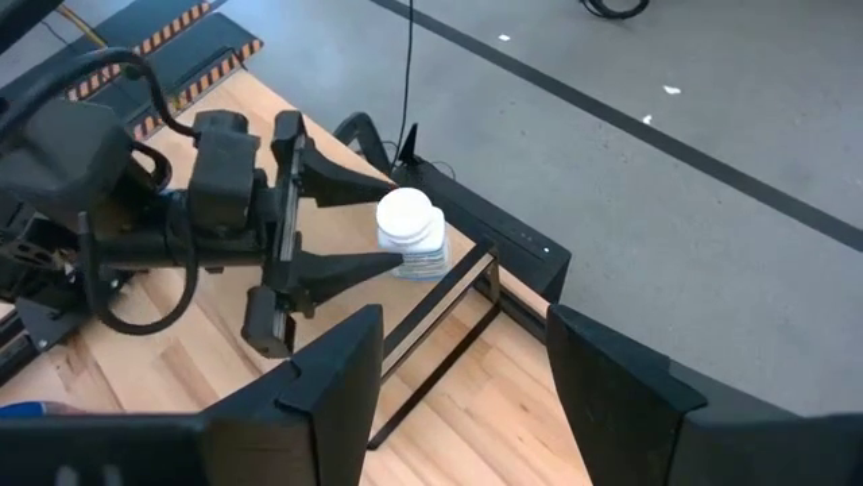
How wide must the gripper open to fit around the white bottle at (411, 223)? Round it. Spell it out. Answer: Five centimetres.
